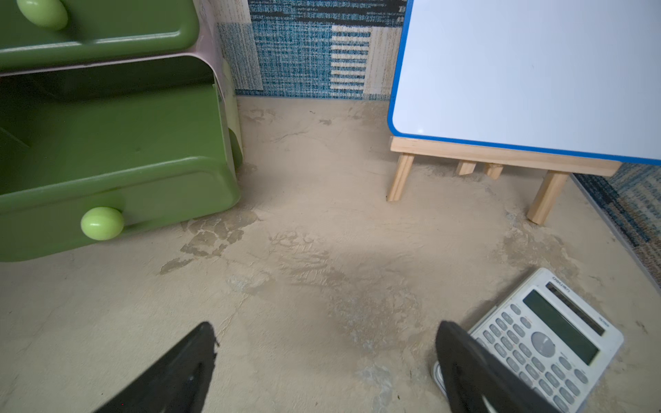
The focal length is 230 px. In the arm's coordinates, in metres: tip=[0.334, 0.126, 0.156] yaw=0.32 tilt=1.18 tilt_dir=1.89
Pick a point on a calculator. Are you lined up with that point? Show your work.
Calculator: pixel (558, 332)
Going straight down, the gripper lands at: (326, 381)
Offset right in the image ≈ 0.214 m
Offset up in the image ≈ 0.035 m
Image right, in the arm's axes = (cos(yaw), sin(yaw)) = (cos(0.32), sin(0.32)) = (0.949, 0.315)
Image up, in the arm's axes = (-sin(yaw), cos(yaw)) = (-0.315, 0.949)
Move = offset right × image right + offset up × image up = 0.214 × (0.949, 0.315) + 0.035 × (-0.315, 0.949) = (0.192, 0.101) m
New position = tip + move = (0.334, 0.126) + (0.192, 0.101) = (0.526, 0.227) m
Length of the move = √(0.192² + 0.101²) = 0.217 m
Lined up (within 0.02 m)? 0.217 ≥ 0.02, so no
